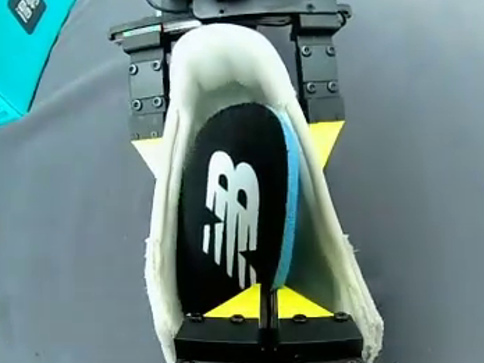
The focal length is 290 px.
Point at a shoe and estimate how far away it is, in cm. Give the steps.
Location: (231, 84)
Opposite edges: (148, 247), (325, 180)
Span in the image = sqrt((325 - 148)^2 + (247 - 180)^2) = 189 px
Actual span ≈ 7.5 cm
Distance from the camera = focal length * actual span / span in the image = 290 * 7.5 / 189 = 11.5 cm
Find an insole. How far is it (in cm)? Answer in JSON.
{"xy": [259, 170], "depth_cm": 10.9}
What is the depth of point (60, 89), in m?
0.234
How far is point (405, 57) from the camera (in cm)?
24.5
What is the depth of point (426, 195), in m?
0.199
